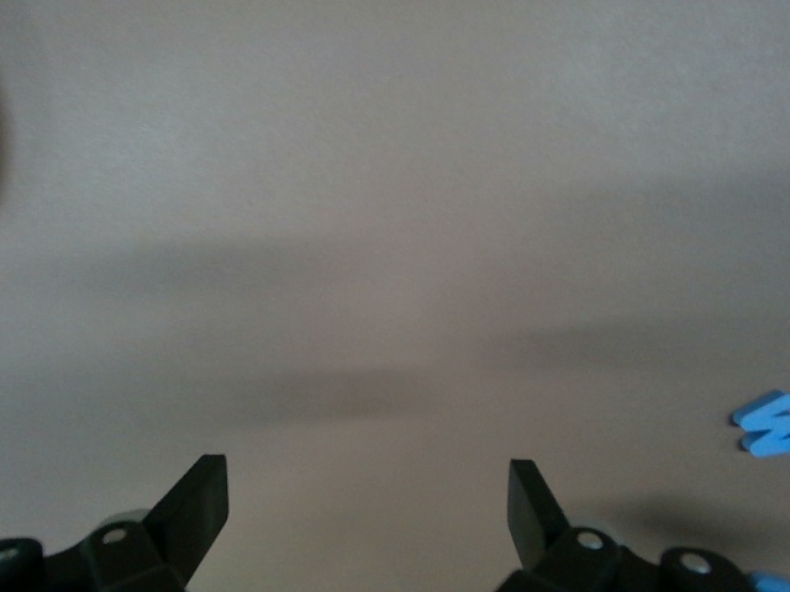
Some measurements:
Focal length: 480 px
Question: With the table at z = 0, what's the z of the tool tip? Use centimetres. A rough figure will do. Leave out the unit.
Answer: 14

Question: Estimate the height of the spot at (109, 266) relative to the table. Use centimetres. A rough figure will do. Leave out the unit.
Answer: 0

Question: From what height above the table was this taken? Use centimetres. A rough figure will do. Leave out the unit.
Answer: 28

